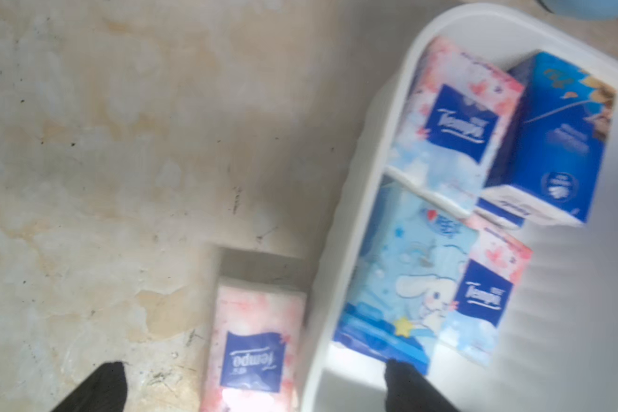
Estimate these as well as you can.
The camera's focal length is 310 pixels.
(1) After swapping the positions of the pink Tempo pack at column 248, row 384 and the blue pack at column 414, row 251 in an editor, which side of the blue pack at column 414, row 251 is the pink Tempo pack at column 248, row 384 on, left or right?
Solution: right
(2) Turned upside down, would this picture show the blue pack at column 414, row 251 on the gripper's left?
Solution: yes
